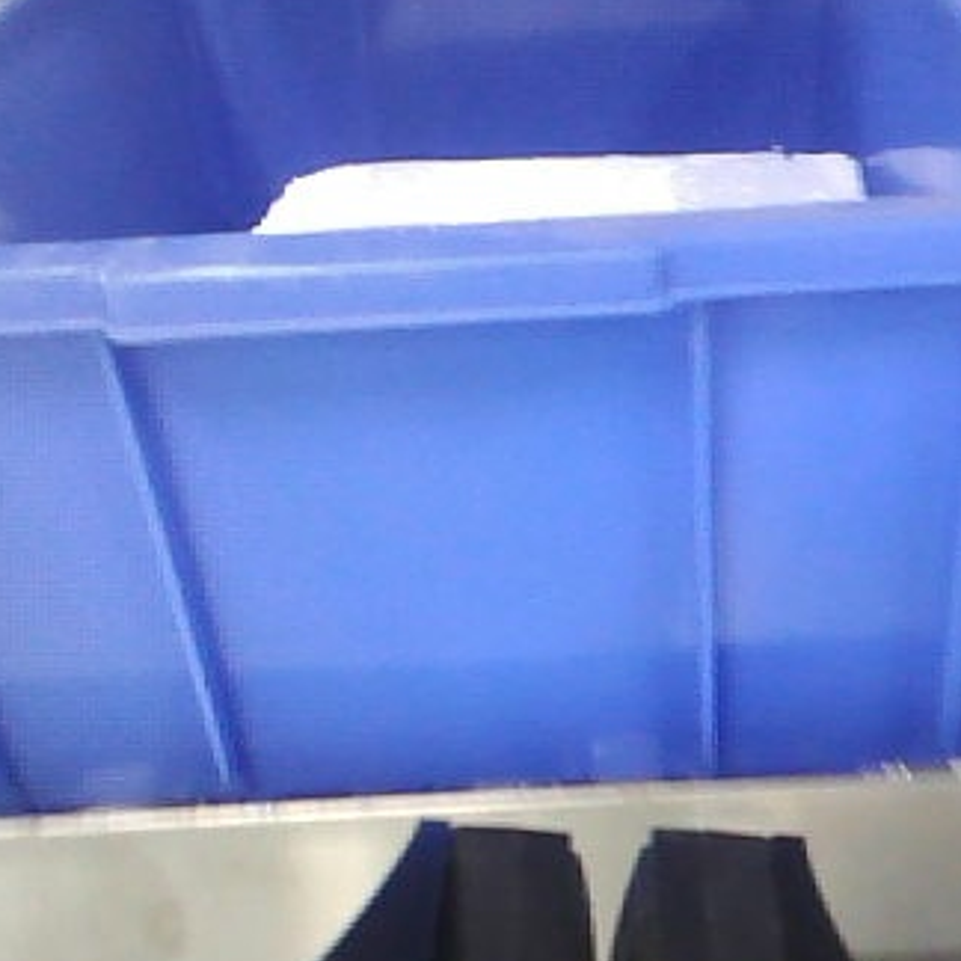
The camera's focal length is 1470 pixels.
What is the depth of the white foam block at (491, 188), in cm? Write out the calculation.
Actual size ≈ 23.7 cm
Edges: (278, 200), (859, 169)
Apparent size = sqrt((859 - 278)^2 + (200 - 169)^2) = 582 px
Depth = focal length * actual size / apparent size = 1470 * 23.7 / 582 = 59.9 cm
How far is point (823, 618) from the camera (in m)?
0.394
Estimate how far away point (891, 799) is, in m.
0.406
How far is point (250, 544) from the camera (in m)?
0.377
